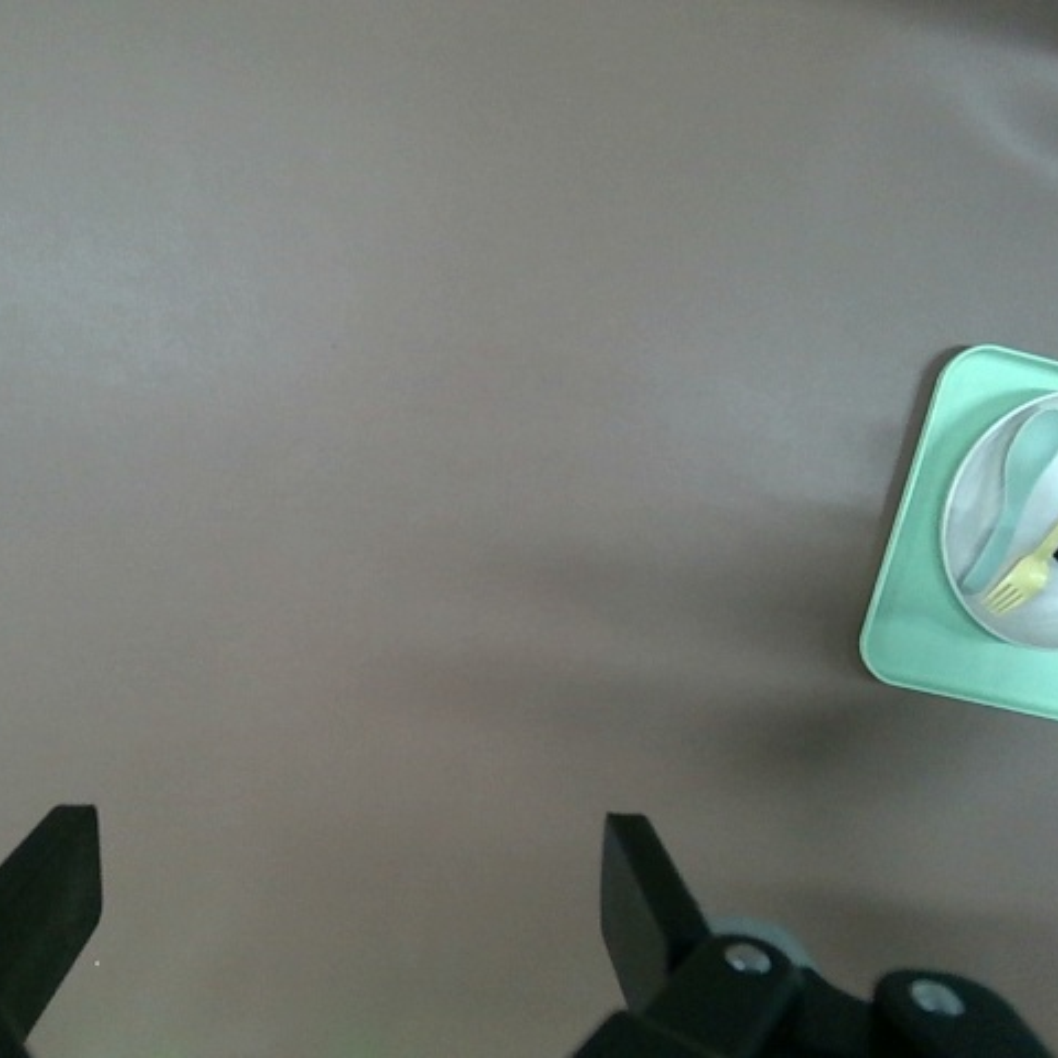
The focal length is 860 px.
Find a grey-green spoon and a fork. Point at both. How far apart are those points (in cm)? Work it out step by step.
Grey-green spoon: at (1039, 439), depth ≈ 63.9 cm
Fork: at (1023, 583), depth ≈ 65.3 cm
Gap across the image ≈ 10.9 cm
Depth gap = 65.3 - 63.9 = 1.4 cm
Straight-line distance = sqrt(gap across the image^2 + depth gap^2) = sqrt(10.9^2 + 1.4^2) = 11.0 cm
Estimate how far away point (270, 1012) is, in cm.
68.1
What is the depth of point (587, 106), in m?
0.606
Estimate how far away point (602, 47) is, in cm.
60.1
